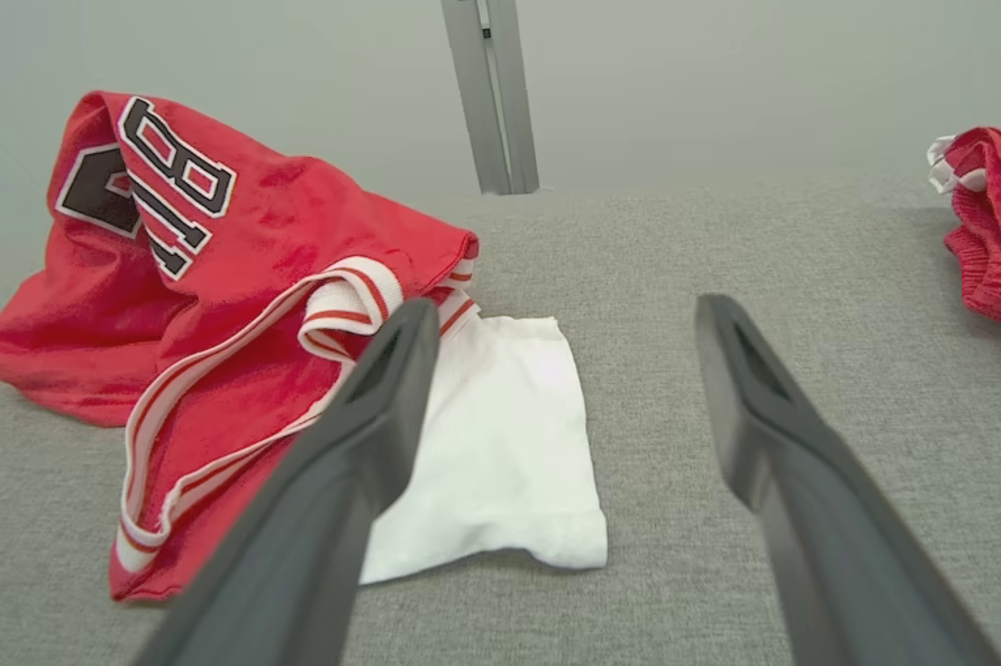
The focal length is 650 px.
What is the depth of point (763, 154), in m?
0.742
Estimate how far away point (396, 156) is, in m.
0.789
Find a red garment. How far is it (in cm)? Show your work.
Position in the image: (221, 239)
Opposite edges: (116, 597), (292, 157)
Size in pixels = sqrt((292 - 116)^2 + (597 - 157)^2) = 474 px
Real size: about 20.7 cm
Depth = focal length * real size / size in pixels = 650 * 20.7 / 474 = 28.4 cm
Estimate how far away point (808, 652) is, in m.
0.065
